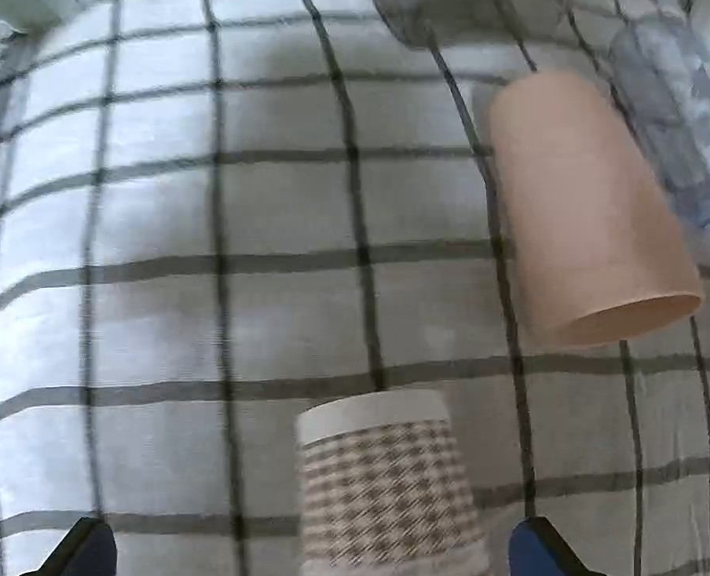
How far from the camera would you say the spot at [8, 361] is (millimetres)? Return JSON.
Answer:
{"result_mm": 177}
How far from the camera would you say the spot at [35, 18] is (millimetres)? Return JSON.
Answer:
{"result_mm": 236}
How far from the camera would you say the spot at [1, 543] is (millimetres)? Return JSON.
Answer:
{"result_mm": 150}
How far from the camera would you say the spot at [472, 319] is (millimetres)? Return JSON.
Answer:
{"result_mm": 201}
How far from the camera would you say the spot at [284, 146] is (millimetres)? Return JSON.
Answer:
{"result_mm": 221}
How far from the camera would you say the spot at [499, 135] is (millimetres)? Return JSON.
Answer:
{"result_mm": 195}
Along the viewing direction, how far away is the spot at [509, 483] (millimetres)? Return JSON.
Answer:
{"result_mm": 180}
